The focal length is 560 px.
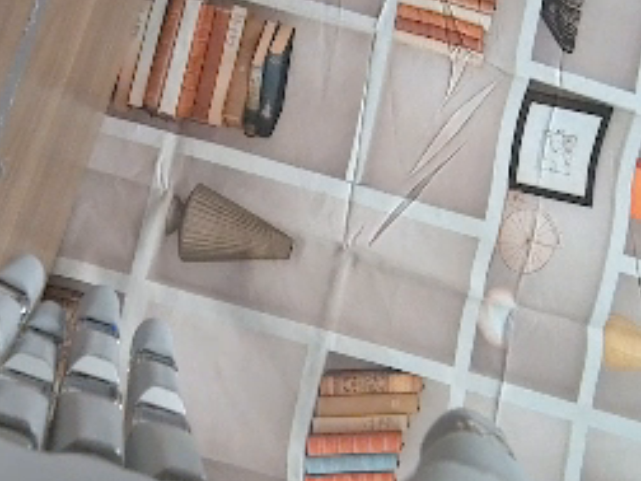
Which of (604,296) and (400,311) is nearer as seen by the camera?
(400,311)

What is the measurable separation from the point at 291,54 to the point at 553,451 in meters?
0.48

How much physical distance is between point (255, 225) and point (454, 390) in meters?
0.26

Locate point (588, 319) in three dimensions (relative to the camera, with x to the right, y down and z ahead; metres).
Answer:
(0.273, 0.084, 0.699)

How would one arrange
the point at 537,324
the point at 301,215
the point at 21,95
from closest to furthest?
the point at 21,95, the point at 301,215, the point at 537,324

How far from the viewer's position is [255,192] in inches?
24.00

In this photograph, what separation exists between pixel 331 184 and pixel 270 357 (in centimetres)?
18.2

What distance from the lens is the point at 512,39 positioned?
0.72 m

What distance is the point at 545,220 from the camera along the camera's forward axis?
701 millimetres

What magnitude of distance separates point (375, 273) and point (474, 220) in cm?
12.1

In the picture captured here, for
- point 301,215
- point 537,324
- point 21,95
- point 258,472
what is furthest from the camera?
point 537,324

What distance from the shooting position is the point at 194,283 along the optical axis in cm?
57.4

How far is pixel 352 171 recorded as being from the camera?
0.65 m

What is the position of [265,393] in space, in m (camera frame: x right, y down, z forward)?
(-0.058, 0.147, 0.580)

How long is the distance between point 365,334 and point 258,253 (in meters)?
0.14

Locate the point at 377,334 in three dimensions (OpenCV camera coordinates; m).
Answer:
(0.054, 0.094, 0.625)

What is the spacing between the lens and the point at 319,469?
0.58 metres

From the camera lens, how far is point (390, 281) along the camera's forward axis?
63.8cm

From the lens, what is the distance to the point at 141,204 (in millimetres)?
569

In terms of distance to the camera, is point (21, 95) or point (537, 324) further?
point (537, 324)

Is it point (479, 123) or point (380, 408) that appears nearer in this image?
point (380, 408)

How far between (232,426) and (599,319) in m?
0.41

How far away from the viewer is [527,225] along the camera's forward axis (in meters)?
0.69
